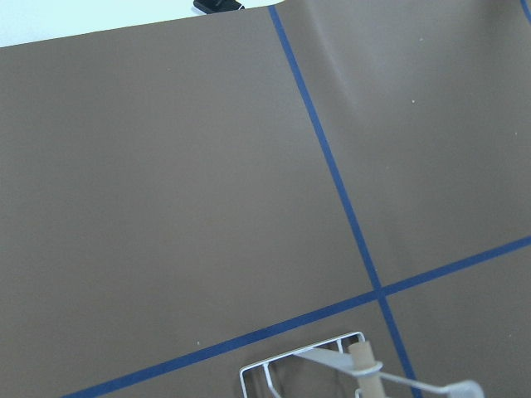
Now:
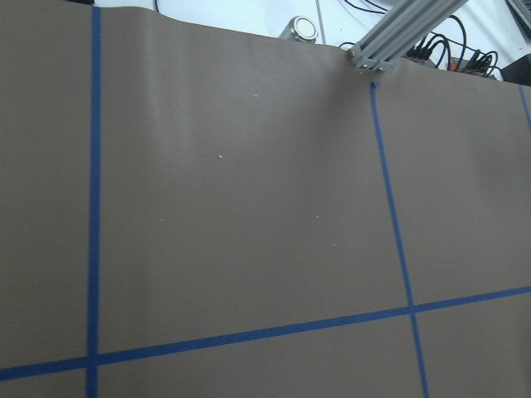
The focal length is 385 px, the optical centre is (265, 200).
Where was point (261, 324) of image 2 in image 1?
[497, 240]
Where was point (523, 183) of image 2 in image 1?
out of view
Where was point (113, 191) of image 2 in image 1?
[337, 152]
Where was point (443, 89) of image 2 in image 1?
out of view
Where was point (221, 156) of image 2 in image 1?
[413, 101]
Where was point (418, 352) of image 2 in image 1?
out of view
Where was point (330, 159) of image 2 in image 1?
[508, 78]
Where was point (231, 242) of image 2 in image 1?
[446, 173]
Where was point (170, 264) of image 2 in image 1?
[402, 202]
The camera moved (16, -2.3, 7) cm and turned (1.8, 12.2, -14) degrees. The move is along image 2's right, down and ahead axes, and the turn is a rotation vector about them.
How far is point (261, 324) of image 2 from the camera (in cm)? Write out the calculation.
Same point in image 1: (497, 240)
Lens distortion: small
Corrected for the turn = (497, 240) rotated by (-1.8, -12.2, 14) degrees = (382, 289)
Shift in x = 382 − 261 = 121 px
Pixels from centre = 382 − 265 = 117 px
Depth = (focal length × move right − pixels from centre × move ahead) ÷ shift = (385 × 16 − 117 × 7) ÷ 121 = (6160 − 819) ÷ 121 = 5341 ÷ 121 = 44.1 cm
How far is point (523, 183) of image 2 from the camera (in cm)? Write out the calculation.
Same point in image 1: out of view, so can't triangulate
Depth ≈ 70.5 cm
